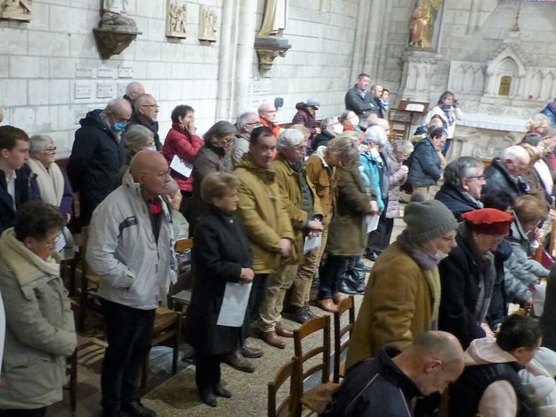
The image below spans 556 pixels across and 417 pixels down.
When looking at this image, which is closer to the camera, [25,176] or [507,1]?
[25,176]

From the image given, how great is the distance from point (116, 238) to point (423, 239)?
151 cm

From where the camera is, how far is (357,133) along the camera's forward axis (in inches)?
270

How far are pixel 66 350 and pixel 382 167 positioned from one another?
4.37m

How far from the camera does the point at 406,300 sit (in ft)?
9.99

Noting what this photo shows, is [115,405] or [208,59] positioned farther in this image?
[208,59]

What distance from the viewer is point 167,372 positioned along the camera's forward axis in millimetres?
4427

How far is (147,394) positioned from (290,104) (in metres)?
8.86

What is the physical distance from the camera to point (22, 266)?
2722 mm

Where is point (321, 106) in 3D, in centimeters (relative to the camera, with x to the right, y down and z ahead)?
(87, -207, 1405)

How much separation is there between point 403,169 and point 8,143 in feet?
14.5

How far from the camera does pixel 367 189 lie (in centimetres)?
574

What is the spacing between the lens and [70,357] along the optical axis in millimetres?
3746

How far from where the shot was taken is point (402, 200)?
1140 centimetres

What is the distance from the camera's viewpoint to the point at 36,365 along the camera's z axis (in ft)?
9.37

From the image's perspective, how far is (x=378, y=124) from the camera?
7169mm

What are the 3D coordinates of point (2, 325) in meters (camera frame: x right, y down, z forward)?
(-1.07, 0.45, 2.47)

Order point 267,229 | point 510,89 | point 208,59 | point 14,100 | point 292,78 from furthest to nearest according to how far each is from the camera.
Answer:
point 510,89, point 292,78, point 208,59, point 14,100, point 267,229

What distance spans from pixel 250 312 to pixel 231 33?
620 centimetres

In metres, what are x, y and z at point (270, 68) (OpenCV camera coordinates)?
(-0.14, -2.27, 11.12)

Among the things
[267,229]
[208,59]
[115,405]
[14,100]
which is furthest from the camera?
[208,59]

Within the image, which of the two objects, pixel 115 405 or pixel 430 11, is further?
pixel 430 11

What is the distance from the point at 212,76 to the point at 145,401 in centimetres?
639
